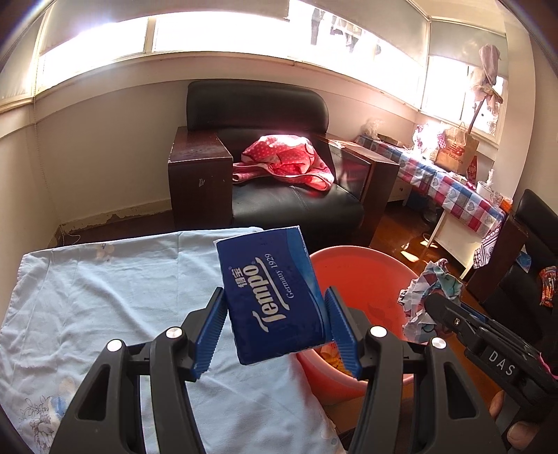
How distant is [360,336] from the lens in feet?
0.244

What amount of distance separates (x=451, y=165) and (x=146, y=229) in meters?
2.172

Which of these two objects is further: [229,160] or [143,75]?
[143,75]

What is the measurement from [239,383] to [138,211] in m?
1.347

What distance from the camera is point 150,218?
1.196 m

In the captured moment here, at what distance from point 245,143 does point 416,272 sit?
3.845 feet

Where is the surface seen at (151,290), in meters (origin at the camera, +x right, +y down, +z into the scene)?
(-0.179, 0.076, 0.263)

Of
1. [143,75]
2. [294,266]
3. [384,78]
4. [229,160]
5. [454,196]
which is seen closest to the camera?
[294,266]

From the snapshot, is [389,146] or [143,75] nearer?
[143,75]

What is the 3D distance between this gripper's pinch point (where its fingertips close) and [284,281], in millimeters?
20

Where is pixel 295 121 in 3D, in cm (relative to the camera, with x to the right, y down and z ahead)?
(10.2, -63.3, 105.4)

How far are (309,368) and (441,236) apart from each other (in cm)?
148.4

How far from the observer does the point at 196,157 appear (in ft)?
1.746

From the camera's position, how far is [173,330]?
7.5 cm

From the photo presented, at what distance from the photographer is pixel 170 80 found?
78.9 centimetres

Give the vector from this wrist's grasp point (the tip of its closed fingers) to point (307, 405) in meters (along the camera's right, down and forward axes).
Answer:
(0.030, 0.130, 0.032)

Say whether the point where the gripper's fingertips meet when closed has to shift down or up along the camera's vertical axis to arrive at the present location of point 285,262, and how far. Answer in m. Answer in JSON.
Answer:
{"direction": "up", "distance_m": 0.021}

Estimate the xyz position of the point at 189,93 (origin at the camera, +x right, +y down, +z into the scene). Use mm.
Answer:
(-428, -702, 819)

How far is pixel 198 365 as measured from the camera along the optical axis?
6.7 centimetres

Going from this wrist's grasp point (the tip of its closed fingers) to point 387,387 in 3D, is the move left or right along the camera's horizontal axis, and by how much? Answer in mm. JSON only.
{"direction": "right", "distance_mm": 33}

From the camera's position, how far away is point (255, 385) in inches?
7.30

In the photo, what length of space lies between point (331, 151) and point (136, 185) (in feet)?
3.729

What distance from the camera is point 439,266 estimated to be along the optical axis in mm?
142

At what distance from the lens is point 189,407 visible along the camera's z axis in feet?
0.151

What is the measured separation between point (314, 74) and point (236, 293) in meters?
1.457

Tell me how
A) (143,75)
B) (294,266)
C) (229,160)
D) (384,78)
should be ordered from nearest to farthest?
(294,266) < (229,160) < (143,75) < (384,78)

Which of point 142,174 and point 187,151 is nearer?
point 187,151
